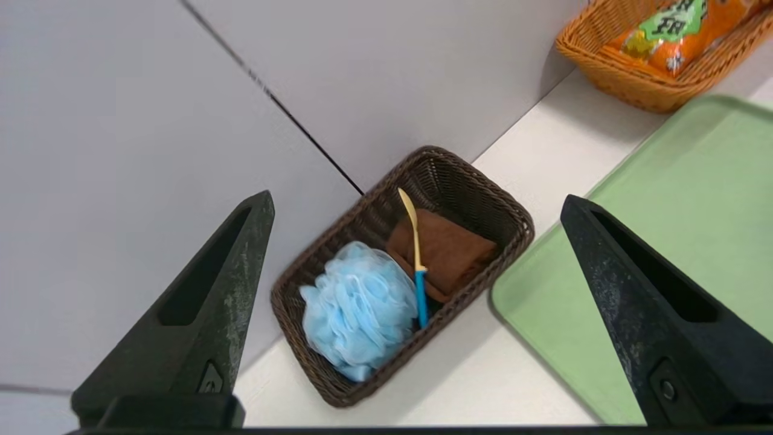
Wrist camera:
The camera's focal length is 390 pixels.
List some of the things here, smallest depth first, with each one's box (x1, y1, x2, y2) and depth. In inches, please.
green tray: [492, 96, 773, 424], 17.3 in
brown folded cloth: [386, 209, 496, 303], 17.9 in
orange snack bag: [601, 0, 773, 77], 18.4 in
dark brown wicker basket: [271, 147, 534, 407], 20.7 in
light brown wicker basket: [556, 0, 773, 112], 21.1 in

